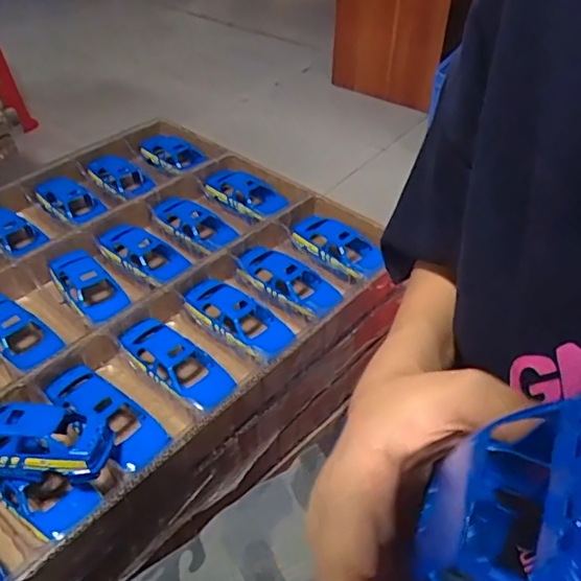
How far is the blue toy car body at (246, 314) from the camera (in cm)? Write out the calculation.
Edge pixels: (193, 287), (285, 349)
True span ≈ 11.3 cm
Apparent span = √((285 - 193)² + (349 - 287)²) = 111 px
Focal length ≈ 580 px
Depth = focal length · true span / apparent span = 580 · 11.3 / 111 = 59.0 cm
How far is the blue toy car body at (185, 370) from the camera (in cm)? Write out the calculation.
Edge pixels: (130, 328), (225, 399)
True span ≈ 11.1 cm
Apparent span = √((225 - 130)² + (399 - 328)²) = 119 px
Depth = focal length · true span / apparent span = 580 · 11.1 / 119 = 54.1 cm
